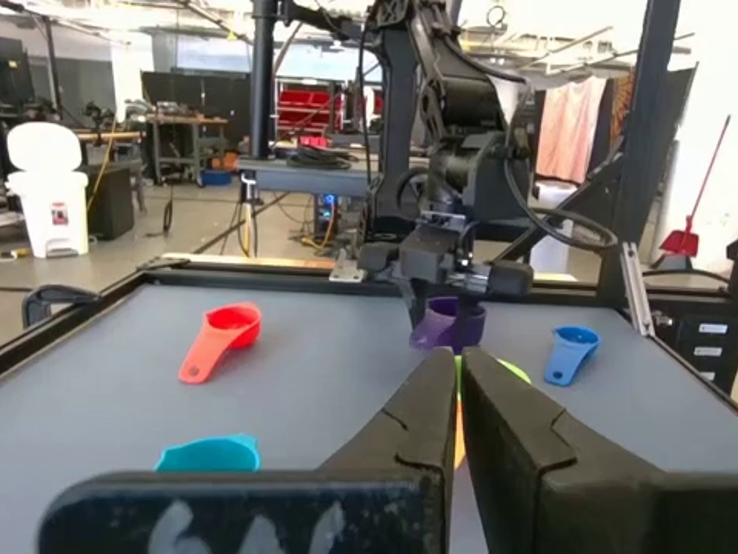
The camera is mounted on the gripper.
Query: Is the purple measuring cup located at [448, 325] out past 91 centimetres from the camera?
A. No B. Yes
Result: A
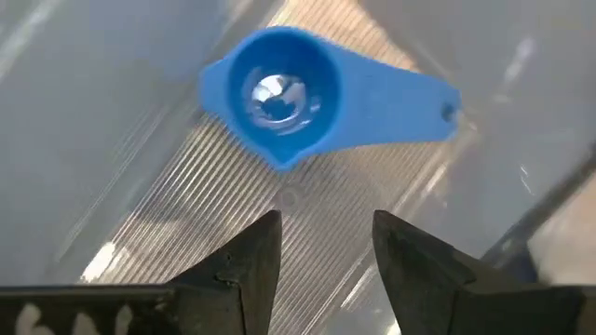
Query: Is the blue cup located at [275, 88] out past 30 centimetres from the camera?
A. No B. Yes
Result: A
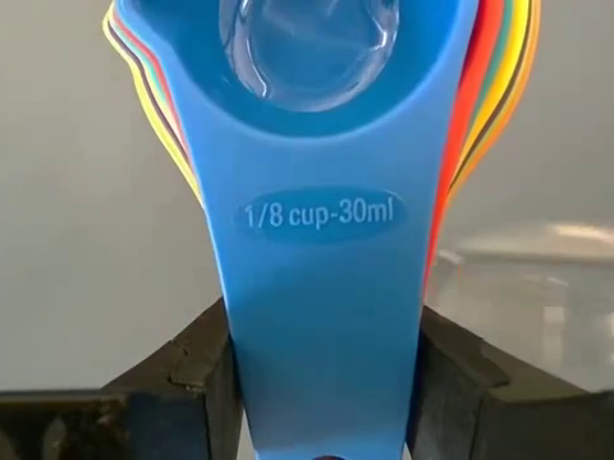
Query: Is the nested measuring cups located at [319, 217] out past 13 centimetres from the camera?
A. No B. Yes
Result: A
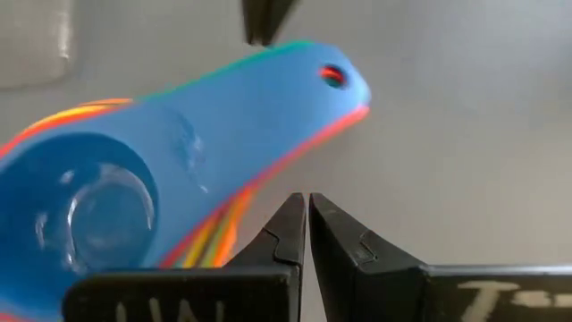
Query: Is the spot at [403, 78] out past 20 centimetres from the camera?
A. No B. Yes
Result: A
